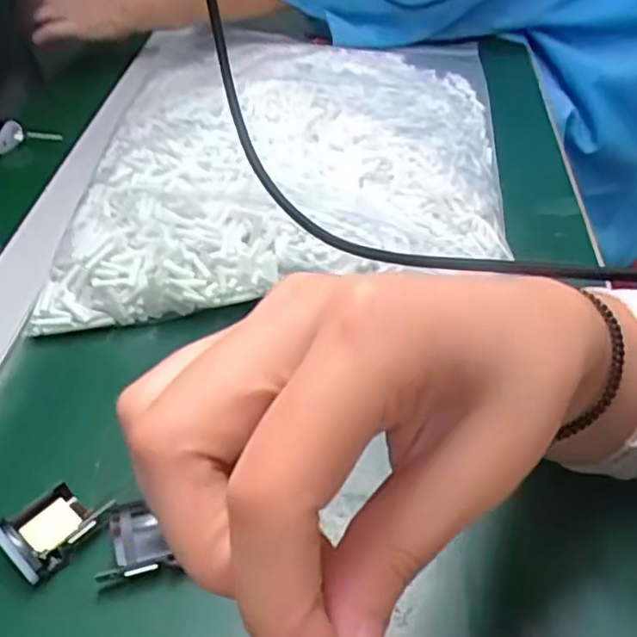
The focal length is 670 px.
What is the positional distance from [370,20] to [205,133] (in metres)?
0.304

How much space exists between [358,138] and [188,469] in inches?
17.54

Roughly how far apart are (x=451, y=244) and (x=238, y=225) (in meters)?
0.148

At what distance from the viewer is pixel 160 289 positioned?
1.425ft

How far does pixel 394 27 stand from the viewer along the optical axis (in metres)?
0.744

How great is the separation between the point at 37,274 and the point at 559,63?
60.8cm

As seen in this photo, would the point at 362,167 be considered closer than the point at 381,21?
Yes

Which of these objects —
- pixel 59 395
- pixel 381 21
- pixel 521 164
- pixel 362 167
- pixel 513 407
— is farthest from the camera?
pixel 381 21

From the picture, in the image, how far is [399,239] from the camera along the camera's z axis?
456 mm

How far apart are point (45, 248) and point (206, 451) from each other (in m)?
0.400

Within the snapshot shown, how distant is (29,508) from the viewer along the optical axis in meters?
0.350

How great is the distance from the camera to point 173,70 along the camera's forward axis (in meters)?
0.695

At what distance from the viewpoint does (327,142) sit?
53.3cm

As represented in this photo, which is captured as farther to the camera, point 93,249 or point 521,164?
point 521,164

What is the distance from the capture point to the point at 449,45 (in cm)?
75.6

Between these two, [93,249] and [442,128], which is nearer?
[93,249]

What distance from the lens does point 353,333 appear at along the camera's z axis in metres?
0.119

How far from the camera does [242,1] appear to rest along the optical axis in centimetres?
71.9

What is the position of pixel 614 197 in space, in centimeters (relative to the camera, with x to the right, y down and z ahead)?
(40.2, -16.5, 91.0)

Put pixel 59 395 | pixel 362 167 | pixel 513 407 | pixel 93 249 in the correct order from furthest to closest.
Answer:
pixel 362 167 → pixel 93 249 → pixel 59 395 → pixel 513 407

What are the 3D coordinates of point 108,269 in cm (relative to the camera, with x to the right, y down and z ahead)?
(-13.8, -3.3, 44.1)

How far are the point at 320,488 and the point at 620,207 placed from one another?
37.40 inches

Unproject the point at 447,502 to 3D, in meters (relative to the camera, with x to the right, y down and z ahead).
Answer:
(0.026, 0.037, 0.135)
